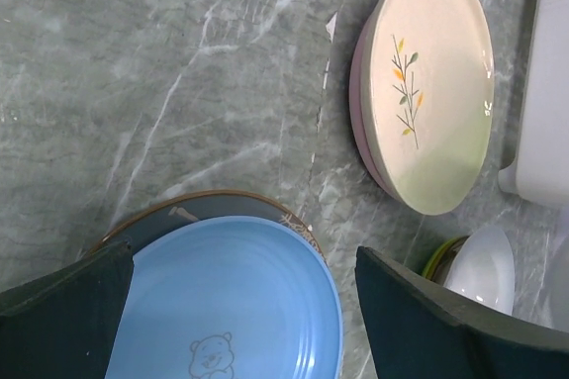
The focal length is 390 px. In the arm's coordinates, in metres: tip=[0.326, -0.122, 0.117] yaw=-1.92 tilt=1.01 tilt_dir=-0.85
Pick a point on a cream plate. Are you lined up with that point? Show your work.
Cream plate: pixel (428, 56)
Spot straight below the gripper: (171, 235)
Gap right in the picture ~ 0.225 m
Gap up in the picture ~ 0.137 m
Picture right, in the arm's axes = (cos(yaw), sin(yaw)) = (cos(-1.92), sin(-1.92)) = (-0.342, -0.940)
Picture up, in the arm's axes = (-sin(yaw), cos(yaw)) = (0.940, -0.342)
Move = gap right * picture right + gap up * picture up = 0.225 * (-0.342, -0.940) + 0.137 * (0.940, -0.342) = (0.052, -0.258) m
Goal = tip + move = (0.326, -0.122) + (0.052, -0.258) = (0.378, -0.380) m
Length of the move = sqrt(0.052**2 + (-0.258)**2) = 0.263 m
Lined up (within 0.02 m)? 0.263 >= 0.02, so no
